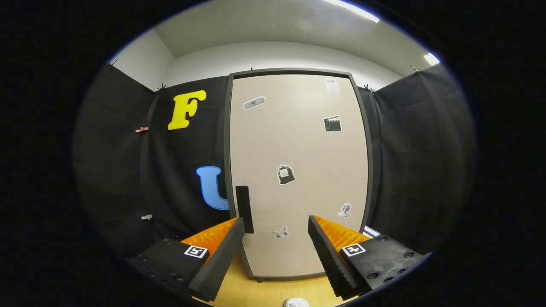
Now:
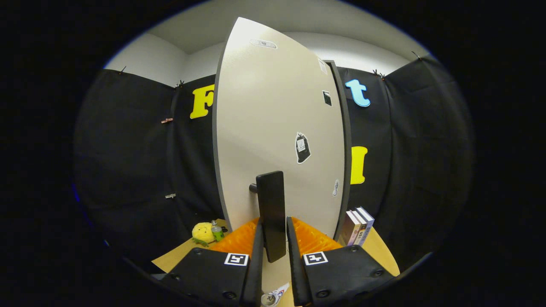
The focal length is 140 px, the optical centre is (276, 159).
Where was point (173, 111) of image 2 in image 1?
[149, 118]
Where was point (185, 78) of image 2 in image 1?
[167, 82]
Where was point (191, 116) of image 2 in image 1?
[169, 126]
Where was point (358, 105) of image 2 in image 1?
hidden
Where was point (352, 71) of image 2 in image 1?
hidden
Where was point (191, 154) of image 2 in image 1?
[168, 171]
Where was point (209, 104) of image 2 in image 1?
[191, 114]
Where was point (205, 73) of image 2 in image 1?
[189, 79]
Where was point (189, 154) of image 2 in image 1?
[165, 171]
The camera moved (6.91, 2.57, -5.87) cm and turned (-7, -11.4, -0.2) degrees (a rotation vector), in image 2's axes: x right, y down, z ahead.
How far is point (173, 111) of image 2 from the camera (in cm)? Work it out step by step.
Match in image 1: (149, 118)
Lens distortion: too large to triangulate
Depth by eye ≈ 75.4 cm
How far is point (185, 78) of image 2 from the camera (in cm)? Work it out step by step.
Match in image 1: (167, 82)
Lens distortion: too large to triangulate
Depth by eye ≈ 81.0 cm
